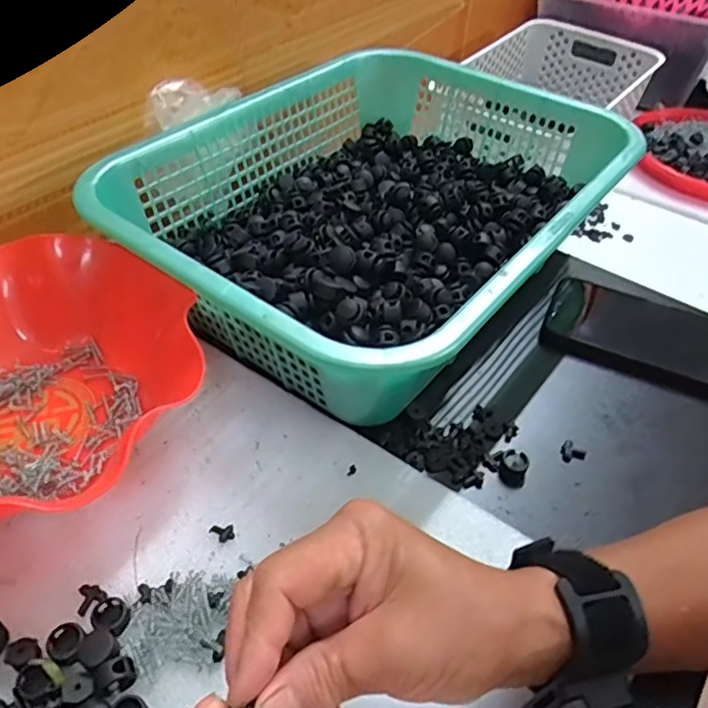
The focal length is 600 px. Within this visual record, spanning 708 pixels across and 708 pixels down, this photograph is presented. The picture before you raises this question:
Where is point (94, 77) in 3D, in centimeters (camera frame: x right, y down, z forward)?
(-18.9, -20.1, 43.7)

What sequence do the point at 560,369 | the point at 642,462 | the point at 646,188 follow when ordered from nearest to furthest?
1. the point at 642,462
2. the point at 560,369
3. the point at 646,188

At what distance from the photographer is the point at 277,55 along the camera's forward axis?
0.59 metres

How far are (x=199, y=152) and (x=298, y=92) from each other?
0.393 feet

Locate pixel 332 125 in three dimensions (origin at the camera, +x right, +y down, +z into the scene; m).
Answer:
(-0.021, -0.225, 0.594)

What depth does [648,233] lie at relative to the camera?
80.0 cm

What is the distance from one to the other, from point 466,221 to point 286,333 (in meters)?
0.23

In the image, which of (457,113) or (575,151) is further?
(457,113)

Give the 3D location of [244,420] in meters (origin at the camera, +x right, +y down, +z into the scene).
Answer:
(-0.070, 0.043, 0.387)

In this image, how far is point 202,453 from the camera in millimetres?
369

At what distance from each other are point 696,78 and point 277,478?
889mm

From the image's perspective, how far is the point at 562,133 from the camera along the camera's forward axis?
0.53 metres

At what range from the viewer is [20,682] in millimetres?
271

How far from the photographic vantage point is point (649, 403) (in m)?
0.42

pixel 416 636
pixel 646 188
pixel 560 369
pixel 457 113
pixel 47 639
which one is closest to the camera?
pixel 416 636

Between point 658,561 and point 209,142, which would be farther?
point 209,142

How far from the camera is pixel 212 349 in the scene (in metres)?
0.43

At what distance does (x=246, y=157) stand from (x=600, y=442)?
366 millimetres

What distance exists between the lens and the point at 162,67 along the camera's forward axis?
0.49 meters

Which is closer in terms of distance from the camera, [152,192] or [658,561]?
[658,561]

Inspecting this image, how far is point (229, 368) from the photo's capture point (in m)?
0.42

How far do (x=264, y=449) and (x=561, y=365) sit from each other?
0.23m

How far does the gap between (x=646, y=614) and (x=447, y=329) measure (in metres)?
0.15
